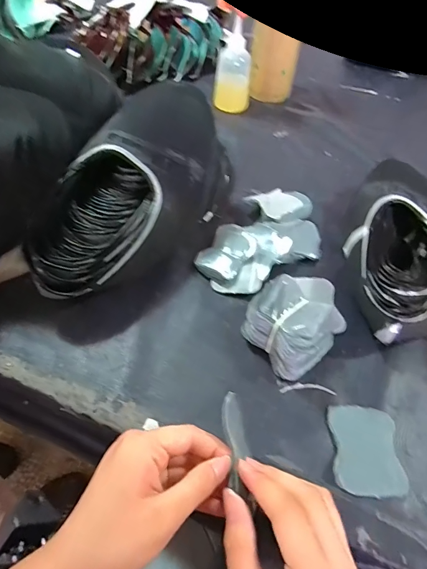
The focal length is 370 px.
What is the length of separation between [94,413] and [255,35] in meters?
0.665

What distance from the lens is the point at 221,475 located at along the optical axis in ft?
0.781

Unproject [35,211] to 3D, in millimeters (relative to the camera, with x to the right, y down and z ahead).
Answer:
(-192, -78, 395)

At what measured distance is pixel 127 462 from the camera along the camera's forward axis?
219mm

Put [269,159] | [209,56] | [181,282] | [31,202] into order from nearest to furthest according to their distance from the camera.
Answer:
[31,202], [181,282], [269,159], [209,56]

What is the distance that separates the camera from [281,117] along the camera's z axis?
695 mm

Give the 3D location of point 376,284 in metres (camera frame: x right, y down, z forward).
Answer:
(0.173, 0.000, 0.388)

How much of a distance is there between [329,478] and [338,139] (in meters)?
0.554

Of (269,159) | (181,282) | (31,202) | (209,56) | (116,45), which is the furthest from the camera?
(209,56)

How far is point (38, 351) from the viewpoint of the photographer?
39.4 centimetres

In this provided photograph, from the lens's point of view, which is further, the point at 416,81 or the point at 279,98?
the point at 416,81

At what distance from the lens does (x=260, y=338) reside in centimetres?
39.3

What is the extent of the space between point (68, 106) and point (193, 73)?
41.0 centimetres

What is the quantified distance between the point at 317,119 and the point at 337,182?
18.1 cm

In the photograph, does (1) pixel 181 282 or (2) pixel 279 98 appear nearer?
(1) pixel 181 282

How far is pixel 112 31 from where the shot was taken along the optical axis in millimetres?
762

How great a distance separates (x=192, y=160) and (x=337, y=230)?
0.764ft

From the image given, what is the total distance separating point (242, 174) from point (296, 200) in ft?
0.404

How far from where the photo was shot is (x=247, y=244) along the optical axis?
0.473 metres

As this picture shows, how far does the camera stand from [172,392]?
14.69 inches

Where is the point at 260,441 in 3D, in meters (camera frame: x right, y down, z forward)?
(0.046, 0.154, 0.359)

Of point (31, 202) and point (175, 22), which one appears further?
point (175, 22)

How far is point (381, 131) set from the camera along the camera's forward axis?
68.8 cm
